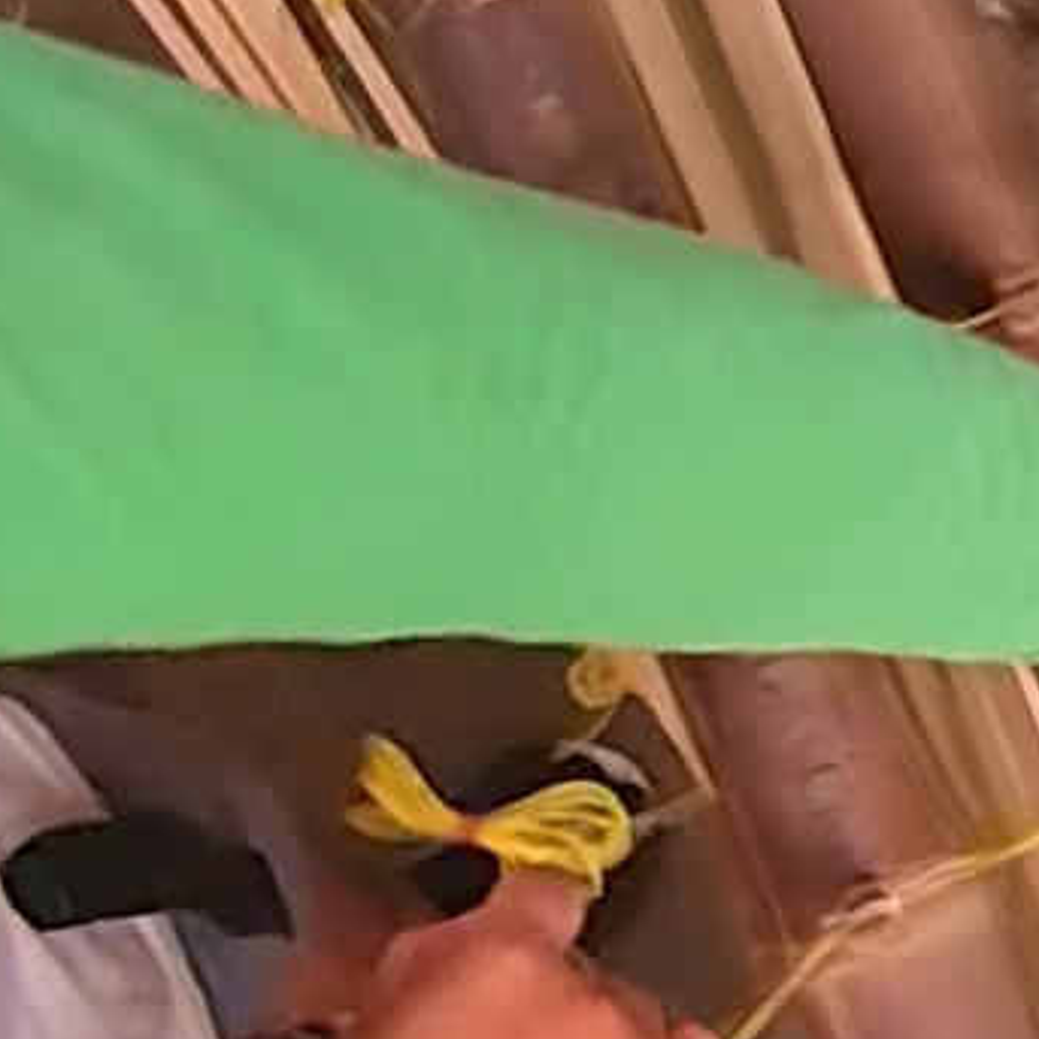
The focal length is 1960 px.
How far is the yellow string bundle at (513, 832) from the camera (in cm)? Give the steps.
Edges: (354, 777), (635, 847)
True size ≈ 9.4 cm
Size in pixels = sqrt((635 - 354)^2 + (847 - 777)^2) = 290 px
Depth = focal length * true size / size in pixels = 1960 * 9.4 / 290 = 63.5 cm
